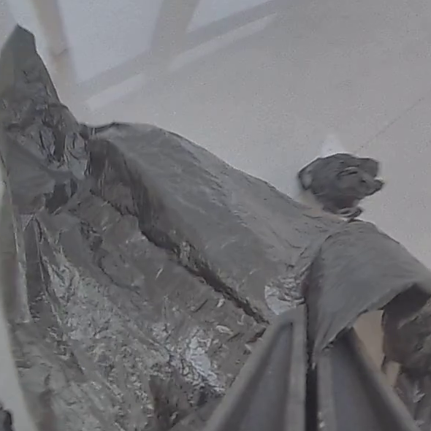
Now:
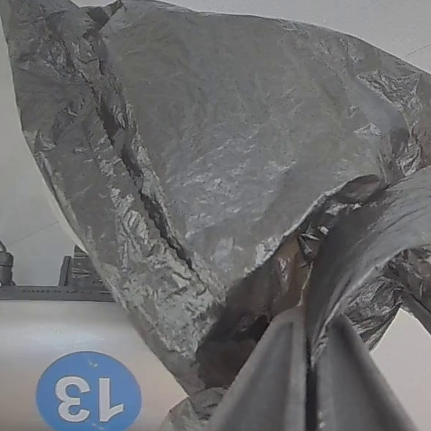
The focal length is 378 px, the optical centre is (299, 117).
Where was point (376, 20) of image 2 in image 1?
[344, 103]
